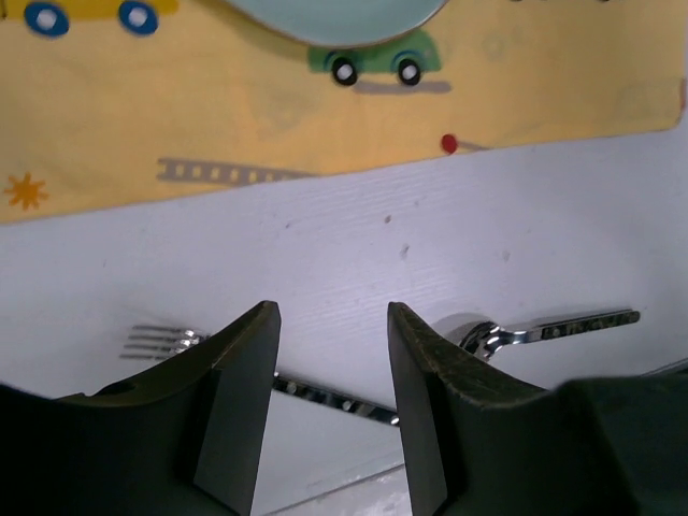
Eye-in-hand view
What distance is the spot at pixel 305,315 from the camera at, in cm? 29.4 cm
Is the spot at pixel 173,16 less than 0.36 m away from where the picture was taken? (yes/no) Yes
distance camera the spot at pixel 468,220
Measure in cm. 31.7 cm
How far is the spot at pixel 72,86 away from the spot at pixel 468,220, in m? 0.263 m
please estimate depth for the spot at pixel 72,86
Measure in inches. 8.7 in
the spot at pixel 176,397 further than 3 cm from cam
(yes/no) Yes
